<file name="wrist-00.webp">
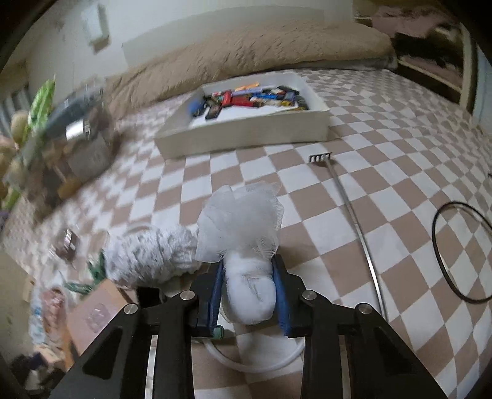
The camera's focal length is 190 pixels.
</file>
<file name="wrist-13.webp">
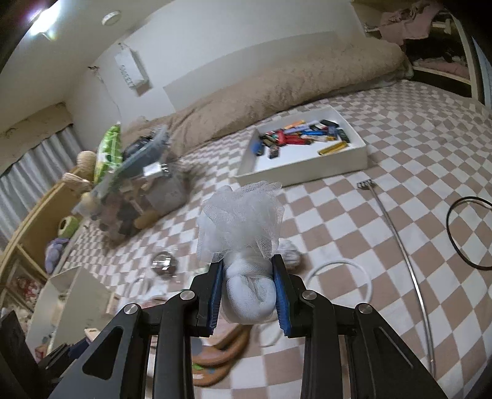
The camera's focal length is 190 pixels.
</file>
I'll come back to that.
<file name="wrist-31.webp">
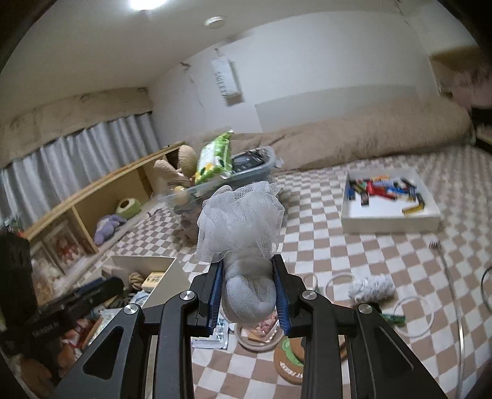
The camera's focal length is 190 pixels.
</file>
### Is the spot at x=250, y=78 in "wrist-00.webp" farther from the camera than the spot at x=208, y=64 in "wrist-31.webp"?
no

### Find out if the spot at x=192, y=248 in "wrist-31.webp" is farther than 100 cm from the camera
no

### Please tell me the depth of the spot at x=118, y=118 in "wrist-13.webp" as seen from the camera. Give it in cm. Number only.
99.7

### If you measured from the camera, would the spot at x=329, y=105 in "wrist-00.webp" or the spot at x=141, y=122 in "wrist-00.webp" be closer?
spot at x=329, y=105 in "wrist-00.webp"

